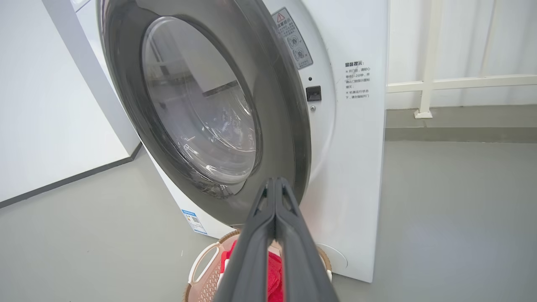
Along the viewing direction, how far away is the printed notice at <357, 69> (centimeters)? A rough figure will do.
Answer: Roughly 25cm.
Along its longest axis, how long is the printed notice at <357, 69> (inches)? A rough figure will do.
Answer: Roughly 2in.
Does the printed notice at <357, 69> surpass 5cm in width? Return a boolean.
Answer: False
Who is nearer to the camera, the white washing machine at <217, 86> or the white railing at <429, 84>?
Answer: The white washing machine.
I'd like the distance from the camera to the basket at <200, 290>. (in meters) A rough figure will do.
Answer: Roughly 0.44m.
